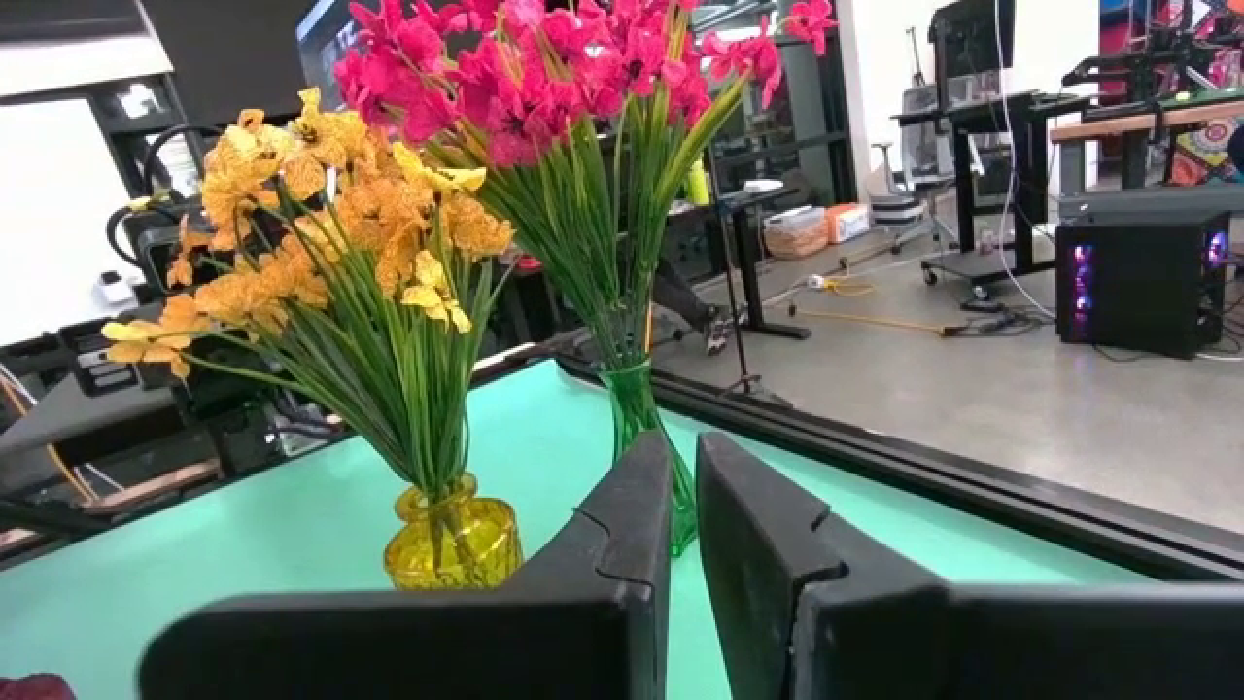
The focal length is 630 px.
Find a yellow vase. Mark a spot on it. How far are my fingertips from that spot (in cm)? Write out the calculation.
Where the fingertips would meet: pixel (695, 459), depth: about 10.9 cm
Yellow vase: pixel (451, 541), depth: about 32.7 cm
Forward = object depth - fingertip depth = 32.7 - 10.9 = 21.8 cm
Right of the fingertips: about -10.5 cm
Down from the fingertips: about 8.0 cm
Straight-line distance = sqrt(forward^2 + right^2 + down^2) = sqrt(21.8^2 + (-10.5)^2 + 8.0^2) = 25.5 cm
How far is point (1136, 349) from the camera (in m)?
2.378
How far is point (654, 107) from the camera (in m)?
0.328
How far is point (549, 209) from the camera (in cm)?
33.3
